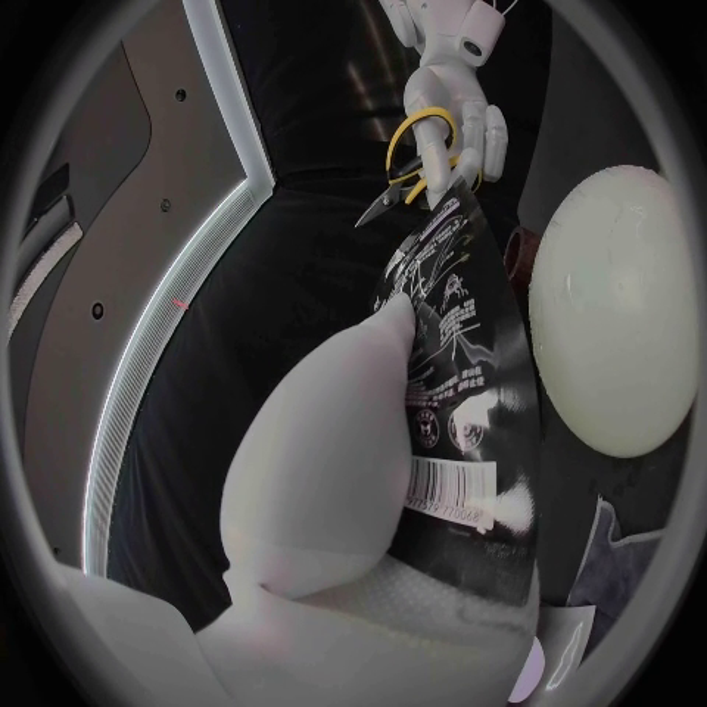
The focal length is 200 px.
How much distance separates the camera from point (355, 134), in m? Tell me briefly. 0.834 m from the camera.
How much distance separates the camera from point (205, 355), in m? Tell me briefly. 0.785 m from the camera.
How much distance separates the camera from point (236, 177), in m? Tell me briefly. 0.957 m from the camera.
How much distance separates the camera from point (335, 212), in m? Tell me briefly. 0.980 m from the camera.
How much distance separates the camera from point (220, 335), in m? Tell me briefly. 0.813 m from the camera.
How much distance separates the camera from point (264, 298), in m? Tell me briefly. 0.845 m from the camera.
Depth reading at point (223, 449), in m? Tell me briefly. 0.609 m.
